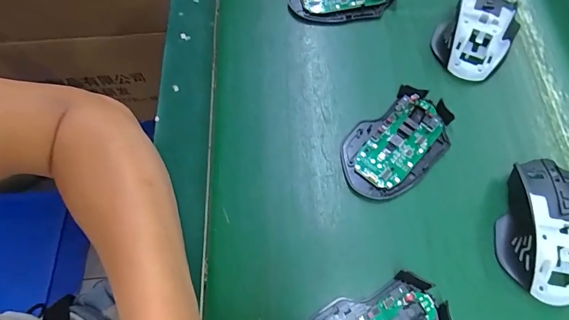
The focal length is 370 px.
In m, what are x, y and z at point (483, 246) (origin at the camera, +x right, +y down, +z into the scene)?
(0.165, 0.071, 0.287)

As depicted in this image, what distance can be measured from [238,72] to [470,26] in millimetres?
236

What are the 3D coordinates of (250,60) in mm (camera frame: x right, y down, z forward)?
(-33, -103, 401)

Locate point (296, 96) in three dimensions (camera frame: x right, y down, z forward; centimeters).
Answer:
(1.3, -6.2, 36.9)

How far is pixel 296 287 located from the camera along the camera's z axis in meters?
0.292

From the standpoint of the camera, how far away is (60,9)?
1.696ft

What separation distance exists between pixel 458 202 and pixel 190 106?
0.868 feet

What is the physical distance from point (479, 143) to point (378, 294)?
170mm

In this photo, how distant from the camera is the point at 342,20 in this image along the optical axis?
40.1 centimetres

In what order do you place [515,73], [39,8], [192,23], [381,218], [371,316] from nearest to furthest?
[371,316] < [381,218] < [515,73] < [192,23] < [39,8]

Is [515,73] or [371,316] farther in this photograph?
[515,73]

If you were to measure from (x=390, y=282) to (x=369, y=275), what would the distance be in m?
0.017

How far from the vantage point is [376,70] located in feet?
1.186

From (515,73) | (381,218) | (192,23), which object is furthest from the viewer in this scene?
(192,23)

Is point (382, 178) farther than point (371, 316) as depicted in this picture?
Yes

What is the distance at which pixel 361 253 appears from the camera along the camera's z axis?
0.969 feet

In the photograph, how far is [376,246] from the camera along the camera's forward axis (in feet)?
0.972

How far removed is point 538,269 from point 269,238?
21.1cm

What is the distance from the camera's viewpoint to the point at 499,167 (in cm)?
31.8

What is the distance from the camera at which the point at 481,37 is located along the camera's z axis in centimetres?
35.2

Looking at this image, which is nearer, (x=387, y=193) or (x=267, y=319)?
(x=267, y=319)

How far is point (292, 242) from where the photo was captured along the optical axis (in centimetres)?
30.8
